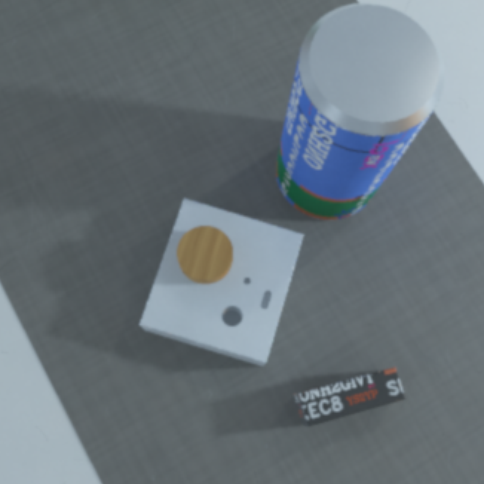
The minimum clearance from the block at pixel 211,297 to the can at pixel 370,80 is 2.0 cm.
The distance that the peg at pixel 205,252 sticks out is 1.1 cm.
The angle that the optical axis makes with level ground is 73°.
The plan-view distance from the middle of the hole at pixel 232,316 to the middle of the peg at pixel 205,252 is 3.7 cm.
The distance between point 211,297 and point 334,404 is 9.0 cm.
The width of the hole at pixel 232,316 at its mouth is 1.2 cm.
